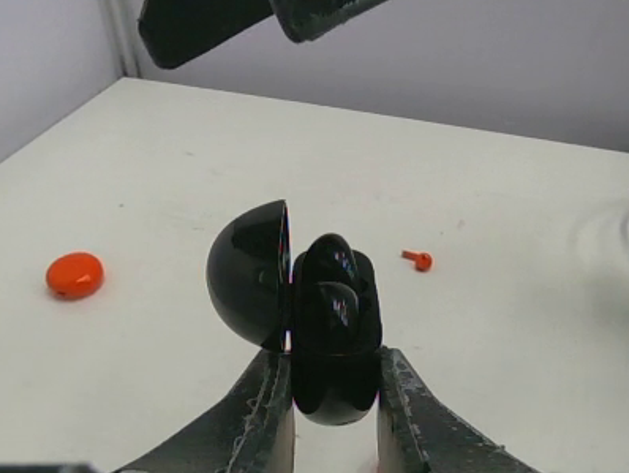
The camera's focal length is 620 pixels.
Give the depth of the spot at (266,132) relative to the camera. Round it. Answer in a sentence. It's 31 inches away.
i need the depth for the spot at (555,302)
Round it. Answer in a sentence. It's about 21 inches away.
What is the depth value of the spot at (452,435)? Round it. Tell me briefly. Depth: 3 inches.
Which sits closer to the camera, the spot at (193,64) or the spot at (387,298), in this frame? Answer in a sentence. The spot at (387,298) is closest.
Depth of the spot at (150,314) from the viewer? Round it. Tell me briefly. 21 inches or so.
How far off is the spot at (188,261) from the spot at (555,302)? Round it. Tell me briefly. 13 inches
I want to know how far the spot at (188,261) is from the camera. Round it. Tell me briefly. Approximately 23 inches.
